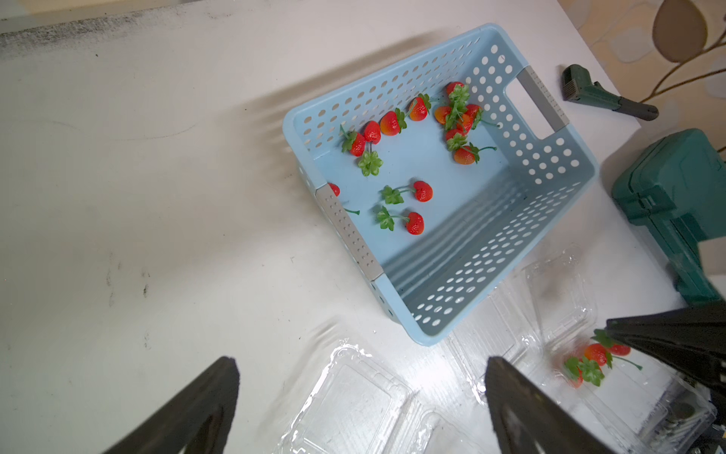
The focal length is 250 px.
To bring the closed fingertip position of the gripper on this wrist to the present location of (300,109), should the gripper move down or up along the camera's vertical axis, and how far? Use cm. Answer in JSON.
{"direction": "up", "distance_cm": 13.8}

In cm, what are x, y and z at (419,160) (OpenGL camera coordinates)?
(7.4, 7.8, -32.5)

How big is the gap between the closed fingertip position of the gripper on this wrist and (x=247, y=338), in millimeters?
183

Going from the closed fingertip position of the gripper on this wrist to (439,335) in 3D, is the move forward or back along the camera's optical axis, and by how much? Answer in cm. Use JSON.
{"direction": "forward", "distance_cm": 10.0}

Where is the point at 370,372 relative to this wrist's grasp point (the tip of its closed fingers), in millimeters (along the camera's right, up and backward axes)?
(8, -88, -159)

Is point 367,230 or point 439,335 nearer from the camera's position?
point 439,335

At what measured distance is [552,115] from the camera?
0.953 feet

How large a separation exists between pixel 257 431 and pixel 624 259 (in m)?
0.526

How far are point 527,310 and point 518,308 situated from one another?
13mm

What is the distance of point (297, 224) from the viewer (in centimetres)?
27.1

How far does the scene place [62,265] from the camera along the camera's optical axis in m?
0.214

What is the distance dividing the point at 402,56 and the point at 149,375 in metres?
0.443

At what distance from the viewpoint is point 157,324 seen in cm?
22.1

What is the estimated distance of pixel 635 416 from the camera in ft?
1.055

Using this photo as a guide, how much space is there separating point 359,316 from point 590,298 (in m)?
0.327

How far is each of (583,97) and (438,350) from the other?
0.458 metres

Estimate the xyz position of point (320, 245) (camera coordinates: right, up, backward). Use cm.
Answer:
(-4.5, -2.1, -27.2)

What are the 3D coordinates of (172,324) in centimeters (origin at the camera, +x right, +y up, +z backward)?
(-16.8, -8.2, -22.4)

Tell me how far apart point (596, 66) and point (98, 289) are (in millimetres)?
797

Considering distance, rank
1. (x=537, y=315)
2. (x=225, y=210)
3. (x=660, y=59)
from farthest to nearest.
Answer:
1. (x=660, y=59)
2. (x=537, y=315)
3. (x=225, y=210)

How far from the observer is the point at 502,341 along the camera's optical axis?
0.299 meters

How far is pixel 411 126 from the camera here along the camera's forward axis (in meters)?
0.334

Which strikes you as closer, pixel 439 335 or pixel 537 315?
pixel 439 335

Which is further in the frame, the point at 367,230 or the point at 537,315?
the point at 537,315

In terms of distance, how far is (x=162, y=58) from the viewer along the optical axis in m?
0.278

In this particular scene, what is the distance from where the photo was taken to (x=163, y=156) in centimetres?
25.5

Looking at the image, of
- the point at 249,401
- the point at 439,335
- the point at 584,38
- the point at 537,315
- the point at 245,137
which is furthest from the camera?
the point at 584,38
